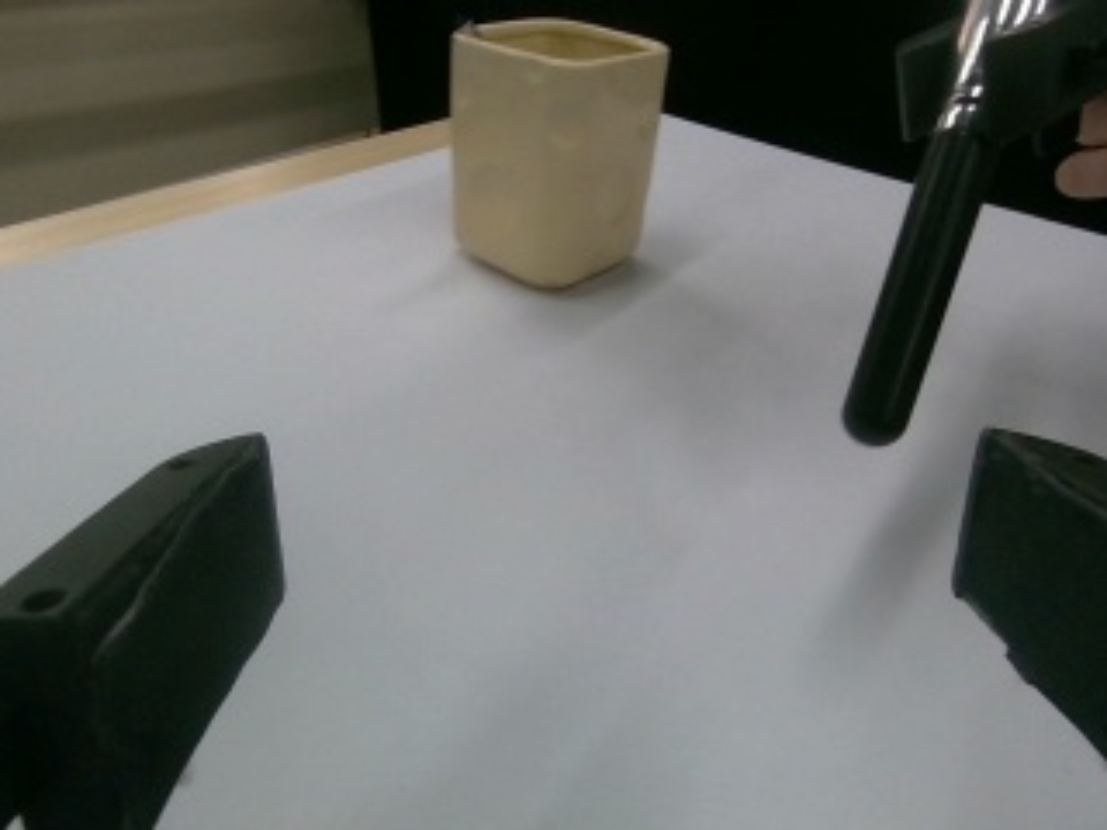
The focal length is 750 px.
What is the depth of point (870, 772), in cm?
18.7
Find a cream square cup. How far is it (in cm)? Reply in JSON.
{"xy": [555, 77], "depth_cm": 30.7}
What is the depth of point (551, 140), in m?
0.322
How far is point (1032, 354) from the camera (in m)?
0.361
